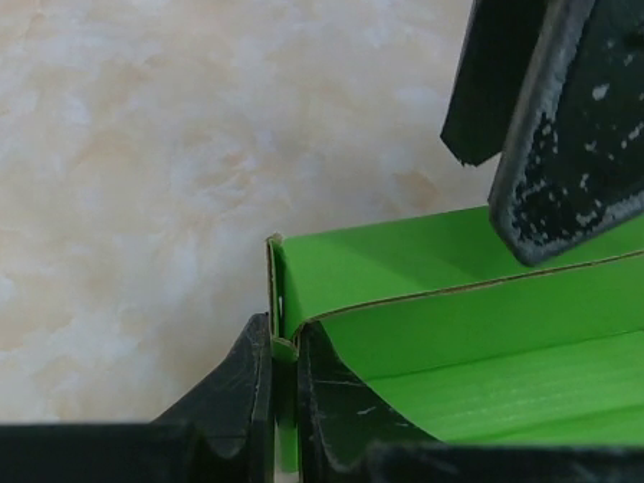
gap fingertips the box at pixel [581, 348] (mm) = 104
